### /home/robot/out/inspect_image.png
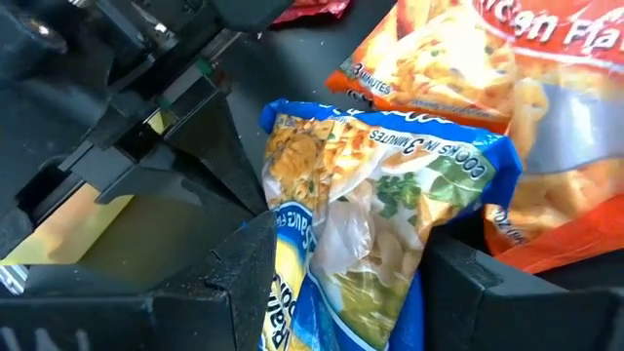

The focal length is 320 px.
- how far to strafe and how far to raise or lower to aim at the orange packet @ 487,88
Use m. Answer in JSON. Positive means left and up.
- {"left_m": -0.047, "up_m": 0.046}
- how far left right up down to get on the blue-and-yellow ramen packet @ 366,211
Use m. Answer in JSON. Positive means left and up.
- {"left_m": -0.005, "up_m": 0.015}
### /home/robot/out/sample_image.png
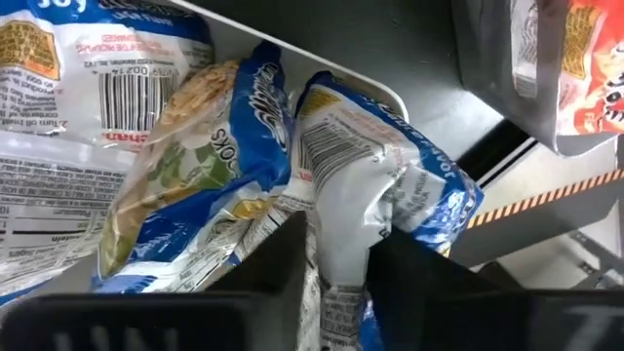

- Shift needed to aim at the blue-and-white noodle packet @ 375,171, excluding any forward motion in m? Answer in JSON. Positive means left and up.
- {"left_m": -0.006, "up_m": 0.029}
